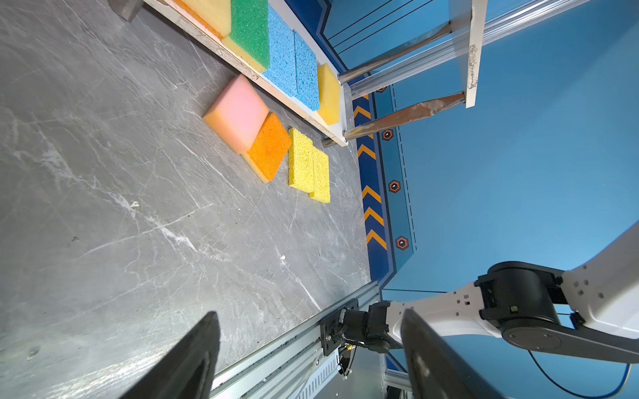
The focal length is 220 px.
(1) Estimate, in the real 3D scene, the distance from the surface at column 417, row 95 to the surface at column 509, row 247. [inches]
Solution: Roughly 21.9 in
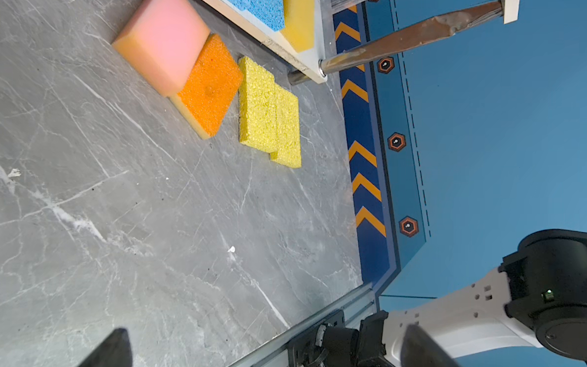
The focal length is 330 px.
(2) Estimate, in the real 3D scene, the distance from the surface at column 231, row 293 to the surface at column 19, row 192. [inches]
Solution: Roughly 10.0 in
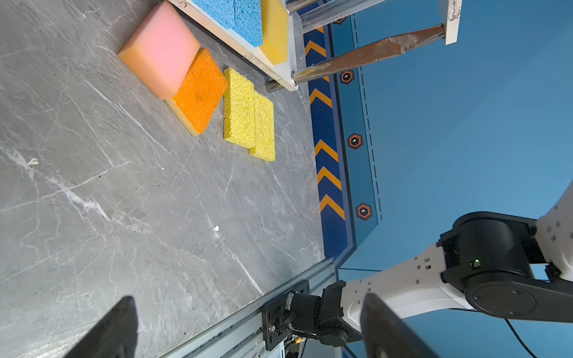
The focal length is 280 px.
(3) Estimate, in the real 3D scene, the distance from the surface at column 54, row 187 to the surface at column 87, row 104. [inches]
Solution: Roughly 3.3 in
